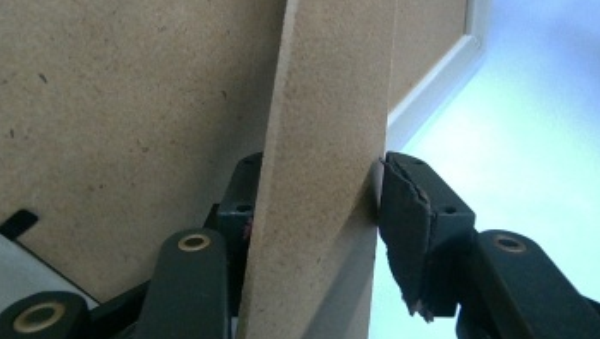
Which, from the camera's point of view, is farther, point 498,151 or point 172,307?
point 498,151

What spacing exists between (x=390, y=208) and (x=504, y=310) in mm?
36

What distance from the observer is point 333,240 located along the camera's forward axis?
8.4cm

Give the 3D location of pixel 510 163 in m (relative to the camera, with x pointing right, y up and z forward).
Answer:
(0.112, 0.003, 0.199)

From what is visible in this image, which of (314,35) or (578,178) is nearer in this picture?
(314,35)

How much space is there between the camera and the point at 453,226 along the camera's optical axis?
0.072 m

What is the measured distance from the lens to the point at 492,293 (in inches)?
2.39

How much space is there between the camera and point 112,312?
0.060 m

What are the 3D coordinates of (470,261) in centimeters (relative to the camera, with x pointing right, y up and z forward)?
(3.2, -1.7, 7.0)

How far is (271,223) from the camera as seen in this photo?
7.2cm

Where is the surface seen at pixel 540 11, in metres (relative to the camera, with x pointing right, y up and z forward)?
(0.169, 0.112, 0.263)

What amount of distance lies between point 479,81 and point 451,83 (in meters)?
0.021

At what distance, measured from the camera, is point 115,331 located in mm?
60

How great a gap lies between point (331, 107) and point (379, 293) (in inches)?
4.12

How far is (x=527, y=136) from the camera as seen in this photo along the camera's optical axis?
0.686 feet

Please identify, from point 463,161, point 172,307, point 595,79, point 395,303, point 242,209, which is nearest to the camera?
point 172,307

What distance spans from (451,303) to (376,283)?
0.086m

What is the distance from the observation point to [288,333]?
0.076 meters

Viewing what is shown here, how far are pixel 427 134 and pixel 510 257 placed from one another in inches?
5.65

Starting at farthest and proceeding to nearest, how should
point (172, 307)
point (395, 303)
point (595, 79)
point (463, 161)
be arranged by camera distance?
1. point (595, 79)
2. point (463, 161)
3. point (395, 303)
4. point (172, 307)

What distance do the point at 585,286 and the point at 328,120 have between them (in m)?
0.169

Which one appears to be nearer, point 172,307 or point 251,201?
point 172,307

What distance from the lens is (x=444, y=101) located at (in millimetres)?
213
